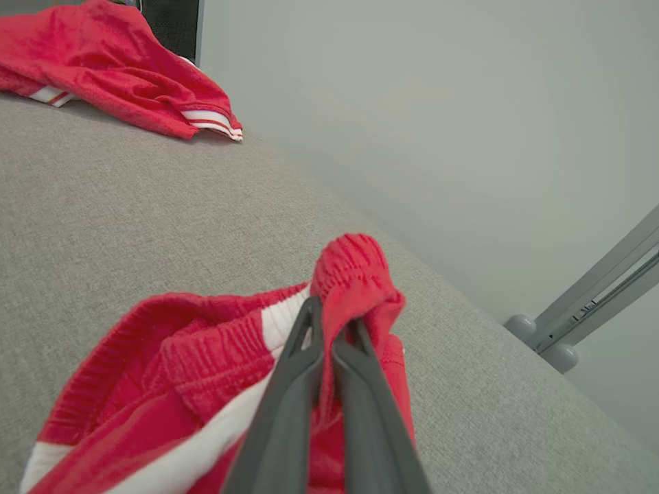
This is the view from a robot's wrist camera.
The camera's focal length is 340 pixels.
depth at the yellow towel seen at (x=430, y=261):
Not found
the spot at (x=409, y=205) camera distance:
24.5 inches
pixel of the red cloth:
(x=200, y=357)
